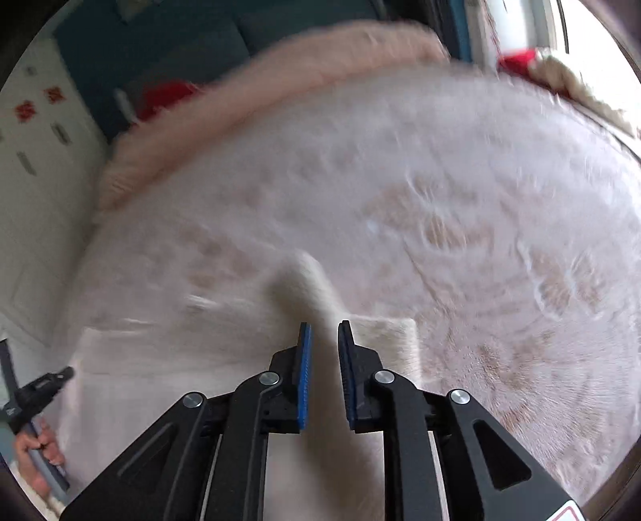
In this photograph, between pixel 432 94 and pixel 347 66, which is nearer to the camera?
pixel 432 94

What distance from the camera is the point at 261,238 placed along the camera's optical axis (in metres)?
0.295

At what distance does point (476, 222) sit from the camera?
0.214 metres

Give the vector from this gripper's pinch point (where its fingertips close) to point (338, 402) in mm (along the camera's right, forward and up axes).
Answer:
(10, 16, -51)

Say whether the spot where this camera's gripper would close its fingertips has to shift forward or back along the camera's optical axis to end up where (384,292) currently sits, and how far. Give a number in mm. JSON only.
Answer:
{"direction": "forward", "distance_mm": 72}

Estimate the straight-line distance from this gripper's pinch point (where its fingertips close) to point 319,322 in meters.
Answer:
0.052

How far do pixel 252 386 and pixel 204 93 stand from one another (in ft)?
3.768

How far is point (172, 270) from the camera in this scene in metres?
0.323

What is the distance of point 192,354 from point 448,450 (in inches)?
9.02

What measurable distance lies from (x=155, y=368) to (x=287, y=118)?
2.196 ft

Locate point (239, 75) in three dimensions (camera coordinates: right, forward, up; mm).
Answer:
(-349, 767, 810)

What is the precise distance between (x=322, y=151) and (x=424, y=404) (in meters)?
0.408

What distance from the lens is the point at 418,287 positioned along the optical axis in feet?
0.633

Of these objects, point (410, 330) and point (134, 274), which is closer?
point (410, 330)

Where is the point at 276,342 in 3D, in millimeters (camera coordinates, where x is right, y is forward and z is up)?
(-36, 189, -58)

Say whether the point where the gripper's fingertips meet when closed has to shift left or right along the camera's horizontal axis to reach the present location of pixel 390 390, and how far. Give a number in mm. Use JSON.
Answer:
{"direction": "right", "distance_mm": 21}

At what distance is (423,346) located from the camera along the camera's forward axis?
0.163 metres

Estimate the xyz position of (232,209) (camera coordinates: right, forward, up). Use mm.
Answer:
(-140, 363, 92)

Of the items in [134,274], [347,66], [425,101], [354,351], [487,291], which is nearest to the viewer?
[354,351]

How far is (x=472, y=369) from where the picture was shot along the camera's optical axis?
140mm

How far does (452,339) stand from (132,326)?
0.378 m

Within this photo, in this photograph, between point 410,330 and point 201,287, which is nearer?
point 410,330

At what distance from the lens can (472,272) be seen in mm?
184

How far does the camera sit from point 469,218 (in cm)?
22.0

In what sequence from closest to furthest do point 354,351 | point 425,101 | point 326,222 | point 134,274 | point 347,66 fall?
point 354,351, point 326,222, point 134,274, point 425,101, point 347,66

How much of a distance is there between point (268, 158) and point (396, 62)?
0.874 m

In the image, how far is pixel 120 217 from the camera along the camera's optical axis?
0.654m
